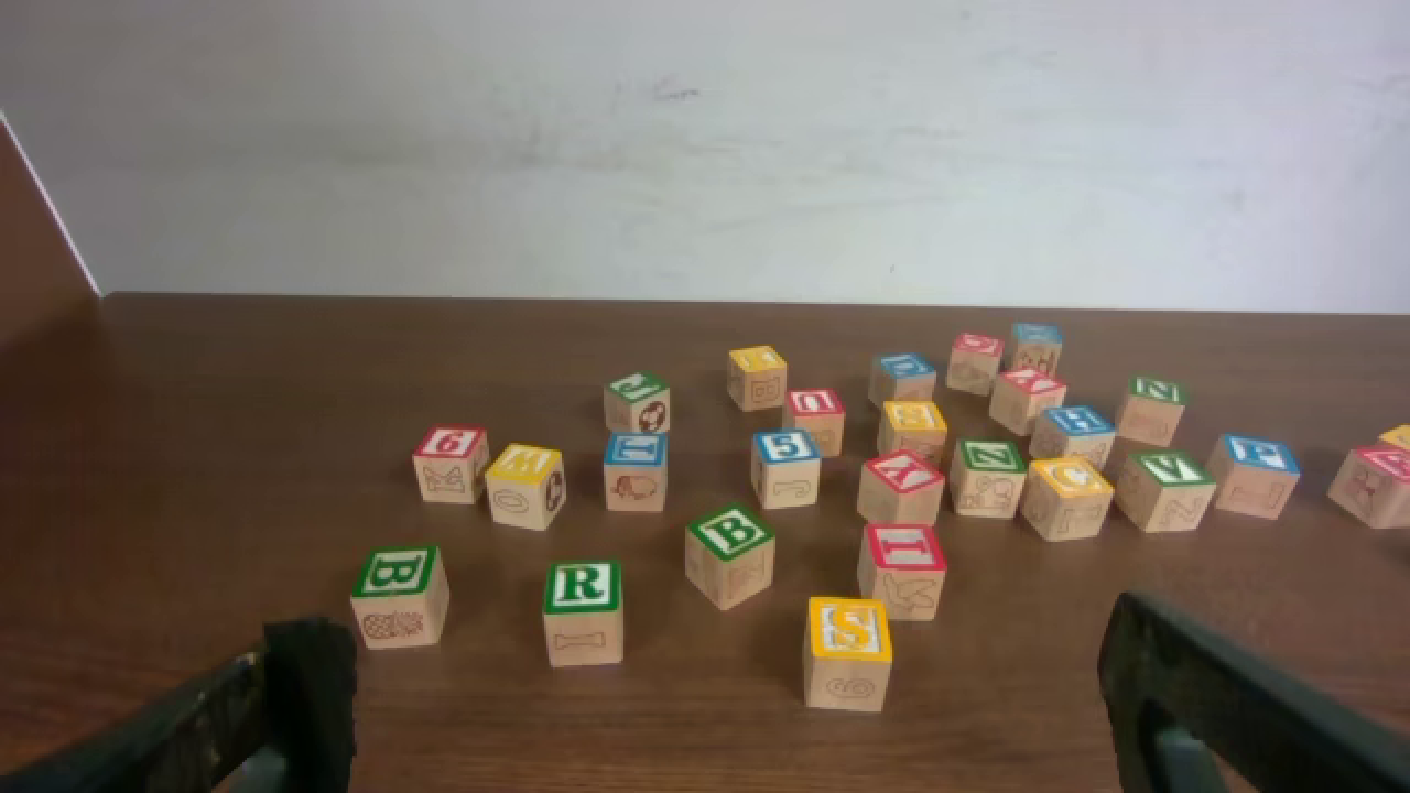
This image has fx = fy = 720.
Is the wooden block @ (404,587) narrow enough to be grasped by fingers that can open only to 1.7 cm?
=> No
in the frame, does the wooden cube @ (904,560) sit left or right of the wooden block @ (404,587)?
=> right
